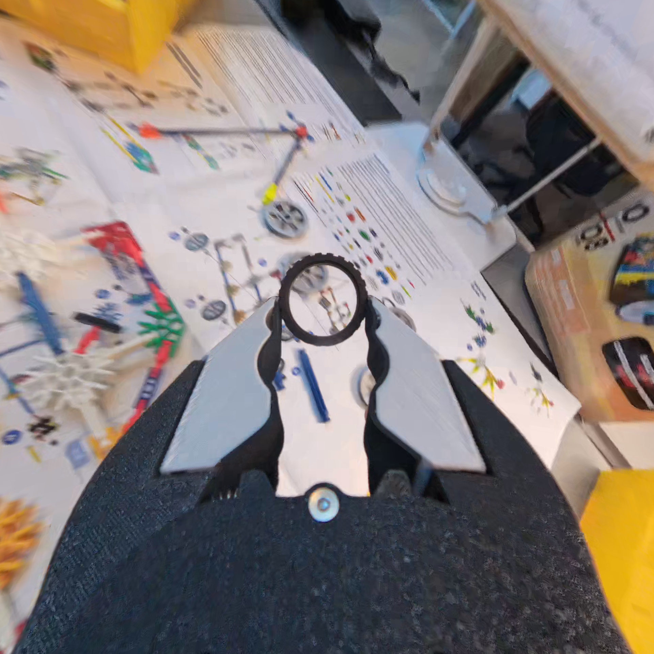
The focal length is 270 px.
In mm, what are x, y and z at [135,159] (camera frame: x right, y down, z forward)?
(-147, -129, 211)

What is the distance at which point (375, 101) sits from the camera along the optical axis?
38.3cm

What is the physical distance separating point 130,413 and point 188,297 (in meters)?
0.08

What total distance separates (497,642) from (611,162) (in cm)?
238.0

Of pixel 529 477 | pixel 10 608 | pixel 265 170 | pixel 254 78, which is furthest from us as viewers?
pixel 254 78

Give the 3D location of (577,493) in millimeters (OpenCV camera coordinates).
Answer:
(234, 155, 256)

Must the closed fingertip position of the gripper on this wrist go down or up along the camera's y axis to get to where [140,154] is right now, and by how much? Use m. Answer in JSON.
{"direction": "up", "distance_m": 0.121}

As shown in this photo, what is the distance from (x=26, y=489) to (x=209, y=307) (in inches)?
4.92

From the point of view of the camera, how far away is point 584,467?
0.27 metres

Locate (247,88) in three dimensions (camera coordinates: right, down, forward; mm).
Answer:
(-84, -249, 287)

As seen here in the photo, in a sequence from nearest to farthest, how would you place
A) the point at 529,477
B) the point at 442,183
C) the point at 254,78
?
the point at 529,477 → the point at 254,78 → the point at 442,183

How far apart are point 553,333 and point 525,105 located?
377.9cm

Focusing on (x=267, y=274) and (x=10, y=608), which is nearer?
(x=10, y=608)

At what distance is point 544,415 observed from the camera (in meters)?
0.28

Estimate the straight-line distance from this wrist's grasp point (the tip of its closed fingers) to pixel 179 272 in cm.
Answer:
11.3

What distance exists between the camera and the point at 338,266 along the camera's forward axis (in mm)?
136

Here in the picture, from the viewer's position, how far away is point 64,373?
14.2cm

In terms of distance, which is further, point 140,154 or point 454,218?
point 454,218

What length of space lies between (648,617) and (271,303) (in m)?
0.29

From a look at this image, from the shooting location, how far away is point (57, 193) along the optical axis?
0.593 ft

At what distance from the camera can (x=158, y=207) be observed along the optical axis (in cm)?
20.5

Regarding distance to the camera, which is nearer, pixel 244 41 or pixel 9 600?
pixel 9 600

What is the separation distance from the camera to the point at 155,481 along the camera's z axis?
2.32 inches

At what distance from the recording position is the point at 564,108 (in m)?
1.49

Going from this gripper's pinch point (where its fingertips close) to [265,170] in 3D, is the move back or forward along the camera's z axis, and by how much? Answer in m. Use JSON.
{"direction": "forward", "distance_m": 0.103}

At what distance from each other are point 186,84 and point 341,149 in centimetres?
15.9

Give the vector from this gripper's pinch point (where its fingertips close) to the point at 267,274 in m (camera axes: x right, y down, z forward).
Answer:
(-0.047, -0.028, 0.066)
